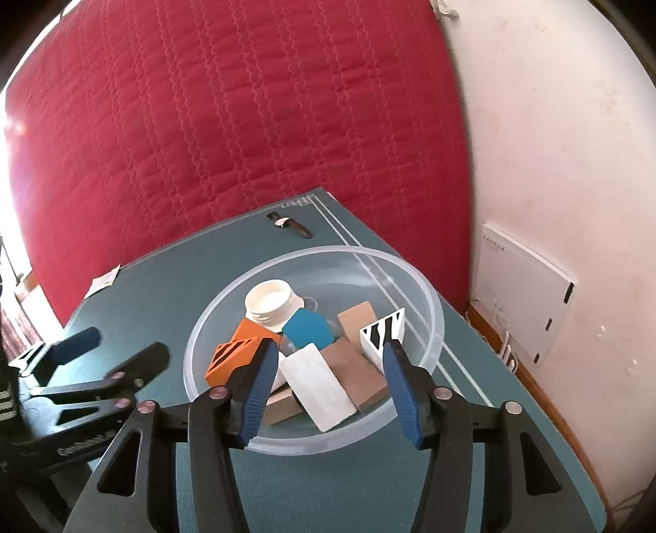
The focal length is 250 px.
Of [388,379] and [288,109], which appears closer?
[388,379]

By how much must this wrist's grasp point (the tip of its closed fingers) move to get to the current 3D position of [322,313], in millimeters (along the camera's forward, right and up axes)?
(124, -7, 2)

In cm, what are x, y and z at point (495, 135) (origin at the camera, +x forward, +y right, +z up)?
(53.2, 48.9, 42.1)

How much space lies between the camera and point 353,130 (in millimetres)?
576

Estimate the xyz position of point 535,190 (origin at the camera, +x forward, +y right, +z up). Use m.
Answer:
(0.479, 0.554, 0.237)

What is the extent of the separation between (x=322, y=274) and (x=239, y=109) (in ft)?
1.655

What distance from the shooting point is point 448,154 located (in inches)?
25.75

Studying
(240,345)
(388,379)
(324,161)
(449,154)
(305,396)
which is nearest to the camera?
(388,379)

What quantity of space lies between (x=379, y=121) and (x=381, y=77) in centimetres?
13.2

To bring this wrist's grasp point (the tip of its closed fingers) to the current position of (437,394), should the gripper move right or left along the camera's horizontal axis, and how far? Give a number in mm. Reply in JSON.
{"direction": "right", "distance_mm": 35}

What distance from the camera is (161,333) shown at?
0.286 m

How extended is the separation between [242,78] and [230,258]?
18.19 inches

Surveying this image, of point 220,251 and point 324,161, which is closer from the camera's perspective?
point 220,251

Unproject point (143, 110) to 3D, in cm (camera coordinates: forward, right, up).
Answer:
(41.6, -48.7, 44.1)

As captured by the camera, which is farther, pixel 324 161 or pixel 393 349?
pixel 324 161

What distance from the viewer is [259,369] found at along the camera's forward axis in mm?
93

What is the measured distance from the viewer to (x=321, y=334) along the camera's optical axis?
0.202m

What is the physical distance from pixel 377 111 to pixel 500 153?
0.382m

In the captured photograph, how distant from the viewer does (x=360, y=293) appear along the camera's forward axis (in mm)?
266

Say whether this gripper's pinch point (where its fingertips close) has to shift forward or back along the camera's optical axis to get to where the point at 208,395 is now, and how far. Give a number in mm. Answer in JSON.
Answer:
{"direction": "back", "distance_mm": 57}

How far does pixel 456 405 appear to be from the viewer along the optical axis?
67mm

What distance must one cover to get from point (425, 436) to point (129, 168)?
0.792 meters

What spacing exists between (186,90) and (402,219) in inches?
28.25

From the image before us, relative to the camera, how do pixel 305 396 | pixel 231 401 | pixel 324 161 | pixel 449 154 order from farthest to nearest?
pixel 449 154 → pixel 324 161 → pixel 305 396 → pixel 231 401

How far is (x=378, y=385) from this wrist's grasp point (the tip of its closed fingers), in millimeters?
59

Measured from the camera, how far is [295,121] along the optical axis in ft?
1.769

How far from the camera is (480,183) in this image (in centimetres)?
69.6
